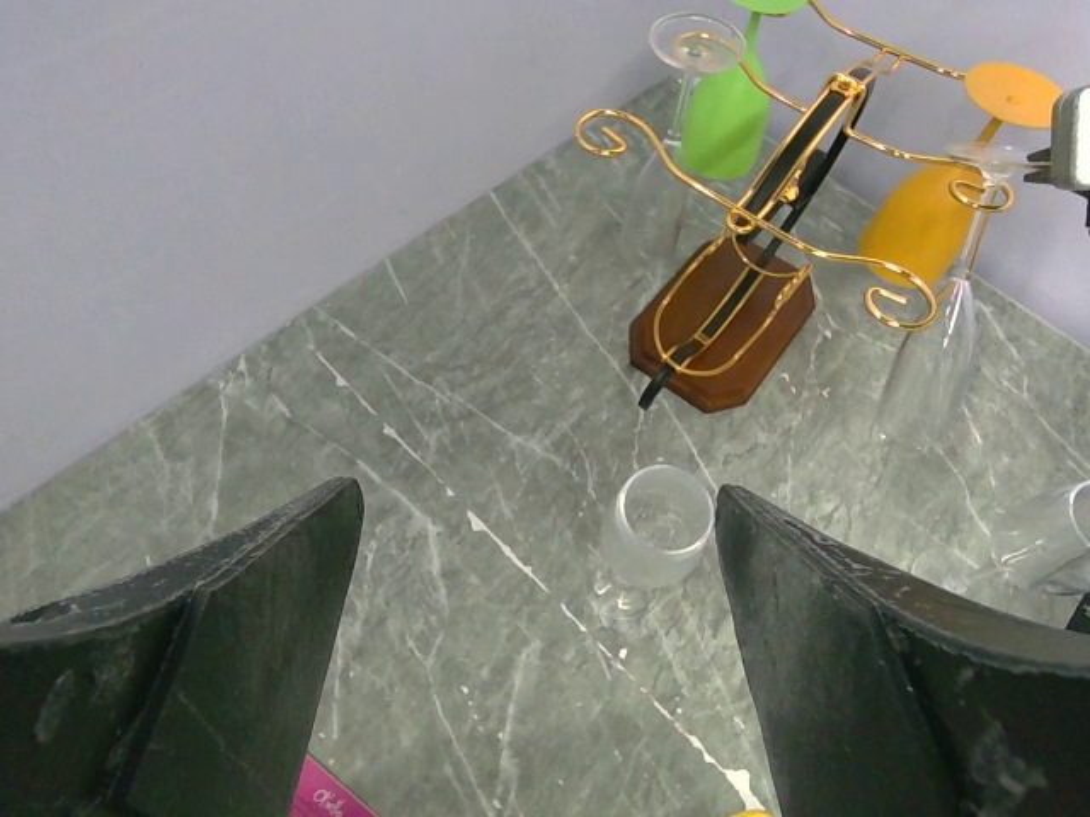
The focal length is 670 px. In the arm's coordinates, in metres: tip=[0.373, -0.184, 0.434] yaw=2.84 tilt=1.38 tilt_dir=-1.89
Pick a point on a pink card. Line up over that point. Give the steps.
Pink card: pixel (324, 792)
Going straight down, the gripper lands at: (521, 700)
Error right in the picture ~ -0.141 m
Error up in the picture ~ -0.065 m
Picture right, in the arm's axes = (cos(yaw), sin(yaw)) = (cos(2.84), sin(2.84)) = (-0.955, 0.297)
Picture up, in the arm's axes = (-sin(yaw), cos(yaw)) = (-0.297, -0.955)
Move = error right * picture right + error up * picture up = -0.141 * (-0.955, 0.297) + (-0.065) * (-0.297, -0.955) = (0.154, 0.020) m
New position = tip + move = (0.373, -0.184) + (0.154, 0.020) = (0.527, -0.164) m
Length of the move = sqrt(0.154**2 + 0.020**2) = 0.155 m
Already lined up (within 0.02 m)? 0.155 >= 0.02, so no
